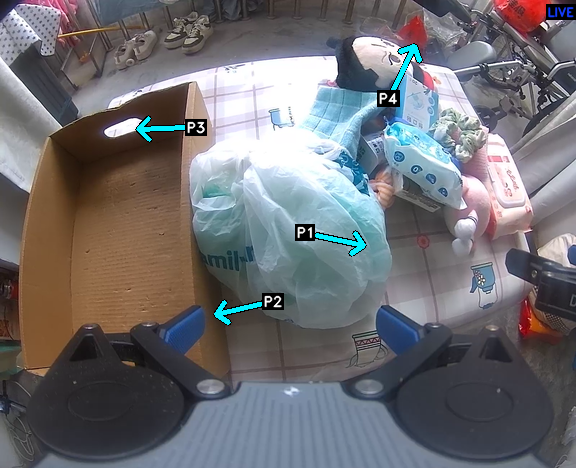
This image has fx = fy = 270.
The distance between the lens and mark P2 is 0.312 meters.
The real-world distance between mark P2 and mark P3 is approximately 0.322 meters.
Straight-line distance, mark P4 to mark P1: 1.279 meters.
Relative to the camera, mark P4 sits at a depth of 0.914 meters.
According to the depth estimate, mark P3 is 0.363 meters from the camera.
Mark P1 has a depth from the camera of 0.236 meters.
